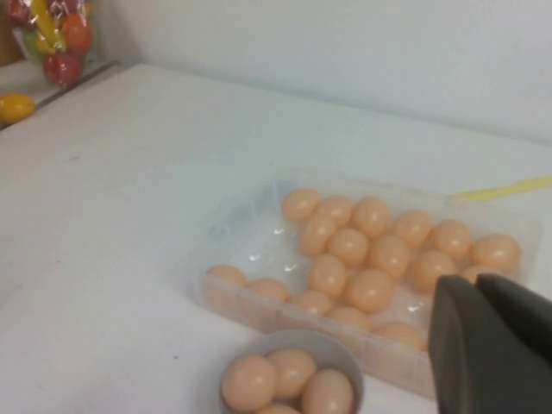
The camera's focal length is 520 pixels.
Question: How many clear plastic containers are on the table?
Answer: There is one clear plastic container.

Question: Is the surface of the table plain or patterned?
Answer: Plain

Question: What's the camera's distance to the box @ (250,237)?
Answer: 62.1 cm

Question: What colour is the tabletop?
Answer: White

